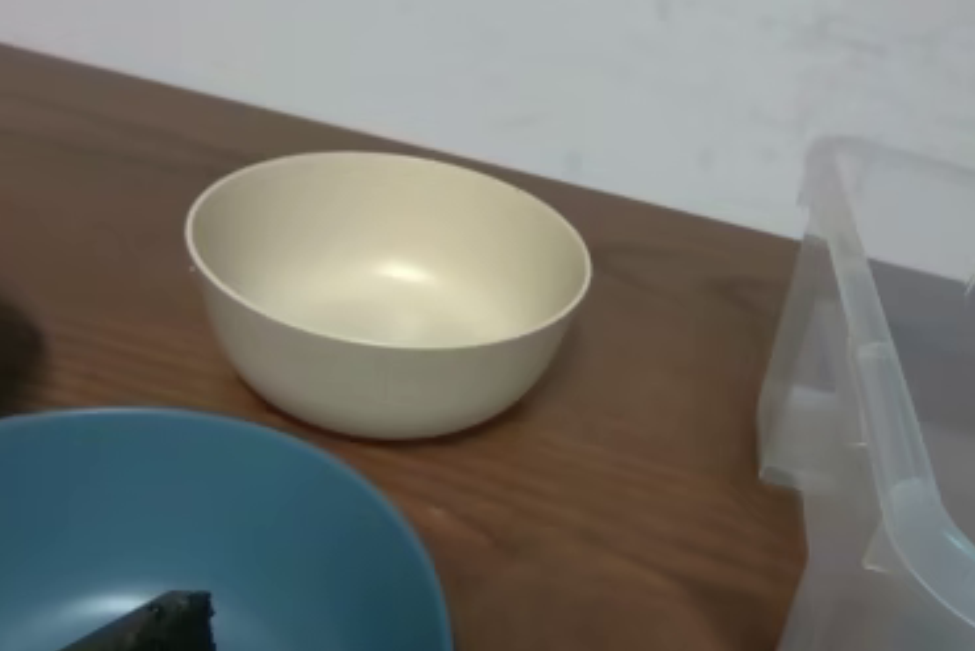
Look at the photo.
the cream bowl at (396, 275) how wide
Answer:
It's about 6 inches across.
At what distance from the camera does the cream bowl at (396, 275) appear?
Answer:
Roughly 17 inches.
